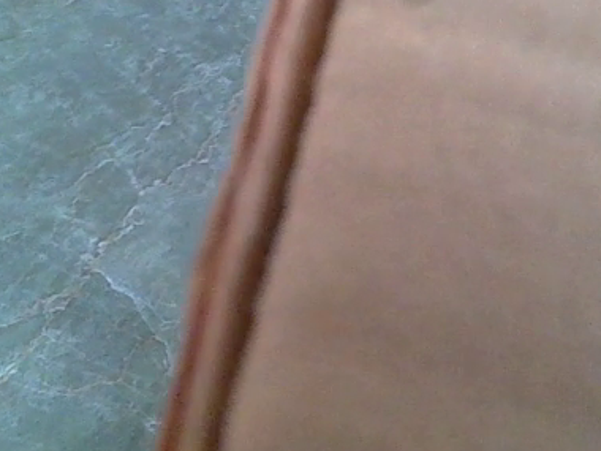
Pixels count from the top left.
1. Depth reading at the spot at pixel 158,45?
24.6 cm.
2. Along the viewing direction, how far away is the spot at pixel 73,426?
16.7 cm.
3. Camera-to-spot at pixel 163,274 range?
20.2 cm.
